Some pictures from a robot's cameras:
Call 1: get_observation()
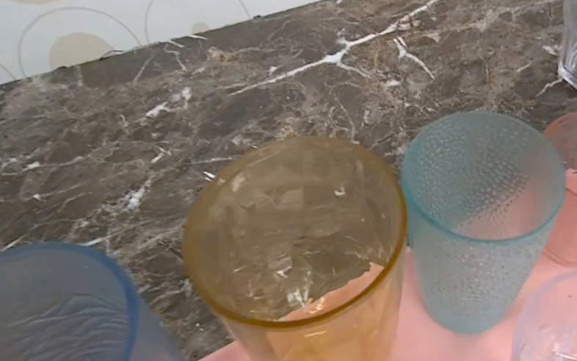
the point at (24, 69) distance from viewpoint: 57 cm.
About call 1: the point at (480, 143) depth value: 25 cm.
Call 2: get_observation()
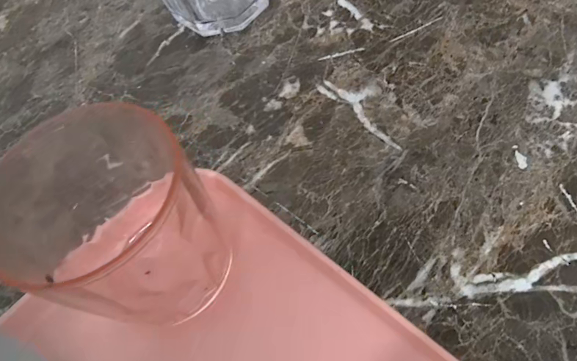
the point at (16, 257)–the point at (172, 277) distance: 5 cm.
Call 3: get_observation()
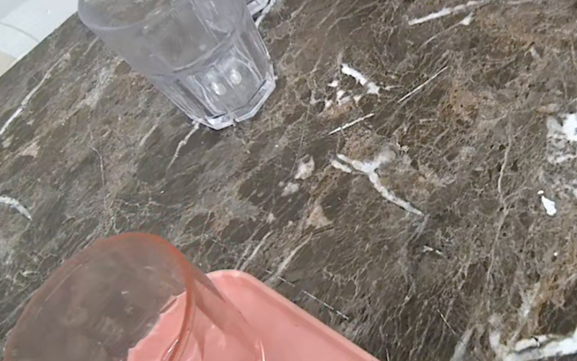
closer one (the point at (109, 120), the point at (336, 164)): The point at (336, 164).
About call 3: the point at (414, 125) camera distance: 29 cm.
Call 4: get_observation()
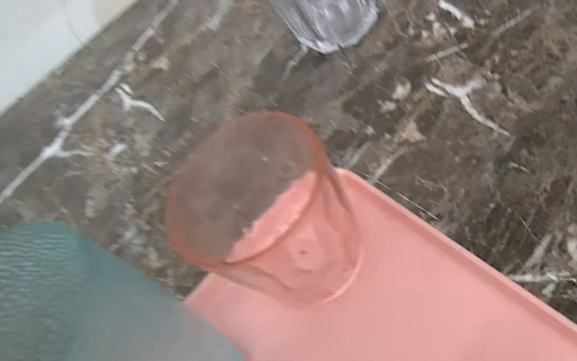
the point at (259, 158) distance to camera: 27 cm.
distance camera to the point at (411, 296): 25 cm.
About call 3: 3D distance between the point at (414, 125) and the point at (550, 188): 9 cm.
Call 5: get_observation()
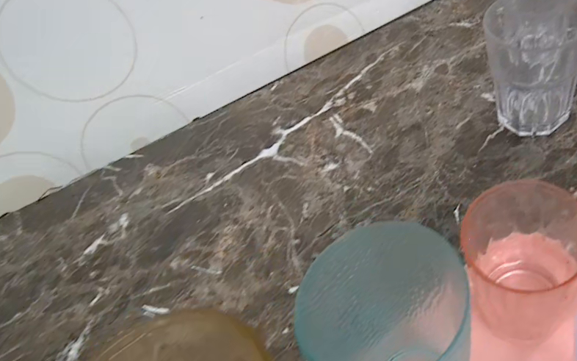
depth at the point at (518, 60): 35 cm.
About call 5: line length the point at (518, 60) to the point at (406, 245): 20 cm.
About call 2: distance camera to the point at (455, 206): 25 cm.
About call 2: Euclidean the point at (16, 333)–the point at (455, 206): 22 cm.
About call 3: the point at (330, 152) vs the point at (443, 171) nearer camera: The point at (443, 171).
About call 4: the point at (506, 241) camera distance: 24 cm.
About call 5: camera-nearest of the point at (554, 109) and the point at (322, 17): The point at (554, 109).
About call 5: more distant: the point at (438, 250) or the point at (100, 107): The point at (100, 107).
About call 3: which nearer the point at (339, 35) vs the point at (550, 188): The point at (550, 188).
